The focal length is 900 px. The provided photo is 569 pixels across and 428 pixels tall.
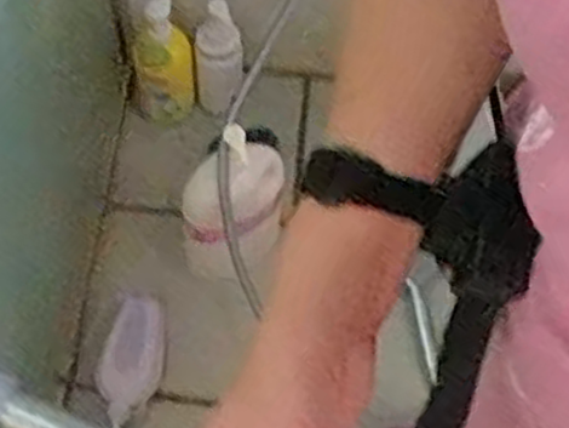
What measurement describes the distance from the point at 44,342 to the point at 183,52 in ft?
1.601

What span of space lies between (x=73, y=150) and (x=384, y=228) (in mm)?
952

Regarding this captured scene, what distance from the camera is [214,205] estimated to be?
117.7 centimetres

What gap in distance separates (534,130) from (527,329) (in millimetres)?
103

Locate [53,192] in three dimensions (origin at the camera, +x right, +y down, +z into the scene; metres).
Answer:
(-0.336, -0.032, 1.285)

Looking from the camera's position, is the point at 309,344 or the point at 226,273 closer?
the point at 309,344

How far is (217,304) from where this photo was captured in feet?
4.695

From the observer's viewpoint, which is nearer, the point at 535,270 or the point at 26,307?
the point at 535,270

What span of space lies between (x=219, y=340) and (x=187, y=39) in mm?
477

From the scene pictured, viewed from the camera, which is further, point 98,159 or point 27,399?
point 98,159

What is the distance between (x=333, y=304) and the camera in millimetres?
413

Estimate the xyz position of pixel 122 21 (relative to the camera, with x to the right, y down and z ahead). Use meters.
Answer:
(-0.240, -0.286, 1.310)

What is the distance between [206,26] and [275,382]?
1.037 meters

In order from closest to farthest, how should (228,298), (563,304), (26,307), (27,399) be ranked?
1. (563,304)
2. (27,399)
3. (26,307)
4. (228,298)

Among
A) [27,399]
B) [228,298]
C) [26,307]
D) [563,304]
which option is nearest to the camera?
[563,304]

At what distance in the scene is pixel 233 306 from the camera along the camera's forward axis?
4.723 feet

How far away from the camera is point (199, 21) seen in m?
1.368

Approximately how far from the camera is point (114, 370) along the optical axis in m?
1.214

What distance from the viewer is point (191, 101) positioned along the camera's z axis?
142.2 centimetres

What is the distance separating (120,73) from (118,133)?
9.7 cm

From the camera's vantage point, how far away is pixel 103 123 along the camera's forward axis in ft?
4.370

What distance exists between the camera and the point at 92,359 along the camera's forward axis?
4.544ft

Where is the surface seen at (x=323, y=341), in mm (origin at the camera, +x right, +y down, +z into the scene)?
(17, 57, 411)
